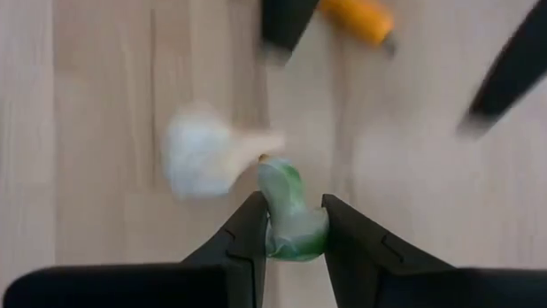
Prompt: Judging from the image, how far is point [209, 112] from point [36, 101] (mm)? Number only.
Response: 115

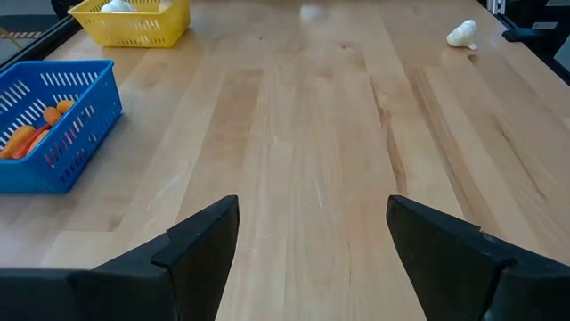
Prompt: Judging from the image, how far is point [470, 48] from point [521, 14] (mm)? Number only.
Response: 298

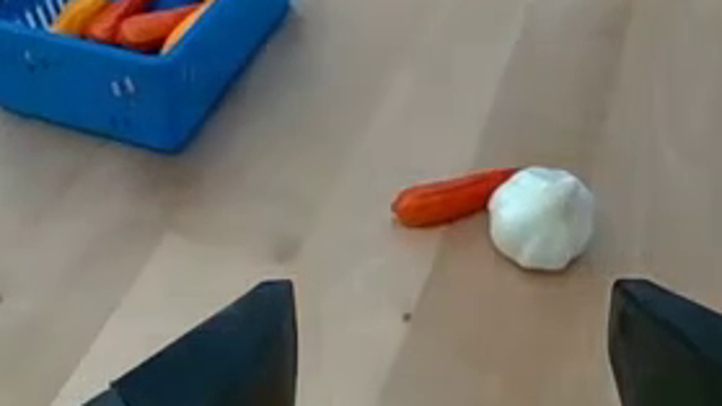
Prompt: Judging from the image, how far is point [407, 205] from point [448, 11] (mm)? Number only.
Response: 143

